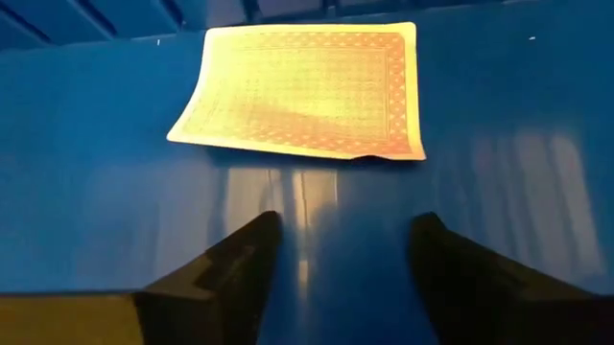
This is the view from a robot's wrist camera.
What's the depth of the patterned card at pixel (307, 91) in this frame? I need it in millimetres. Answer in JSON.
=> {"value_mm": 121}
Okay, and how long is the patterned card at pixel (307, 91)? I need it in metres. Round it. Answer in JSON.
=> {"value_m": 0.09}
